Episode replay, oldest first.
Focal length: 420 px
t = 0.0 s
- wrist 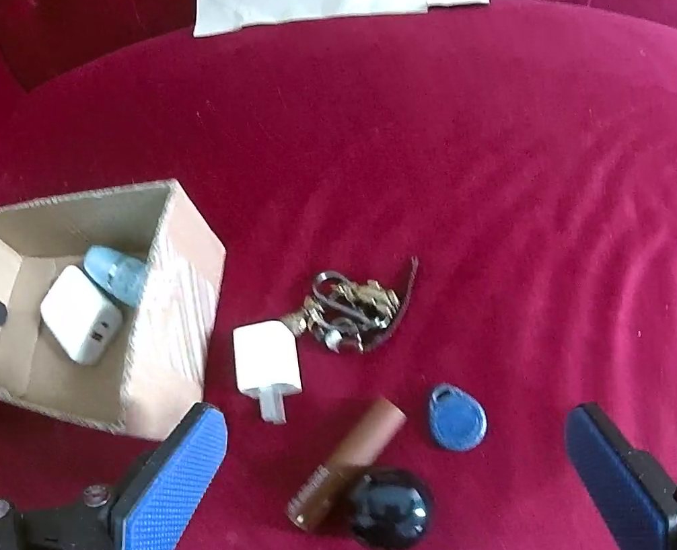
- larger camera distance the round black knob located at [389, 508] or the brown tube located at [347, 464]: The brown tube.
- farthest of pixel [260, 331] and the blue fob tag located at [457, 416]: Pixel [260, 331].
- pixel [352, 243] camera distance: 221 millimetres.
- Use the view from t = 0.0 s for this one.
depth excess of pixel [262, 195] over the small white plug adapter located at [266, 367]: 67 millimetres.
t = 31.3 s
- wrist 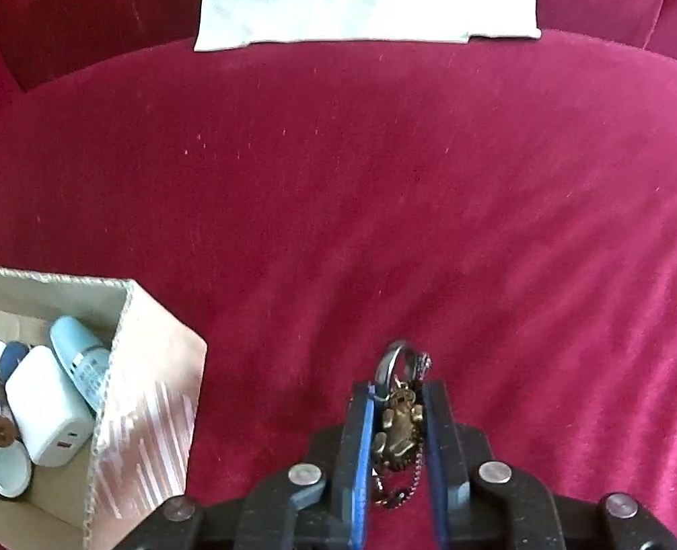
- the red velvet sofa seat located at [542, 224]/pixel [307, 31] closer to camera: The red velvet sofa seat located at [542, 224].
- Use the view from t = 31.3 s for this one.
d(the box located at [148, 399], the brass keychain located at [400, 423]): 102 millimetres.
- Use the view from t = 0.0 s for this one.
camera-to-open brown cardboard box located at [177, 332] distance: 185 millimetres.
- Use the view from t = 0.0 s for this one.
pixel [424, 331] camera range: 192 millimetres.
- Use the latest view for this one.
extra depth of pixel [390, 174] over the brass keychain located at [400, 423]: 126 millimetres.
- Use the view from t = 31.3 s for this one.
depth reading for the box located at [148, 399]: 147 millimetres.
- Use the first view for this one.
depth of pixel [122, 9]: 393 millimetres.
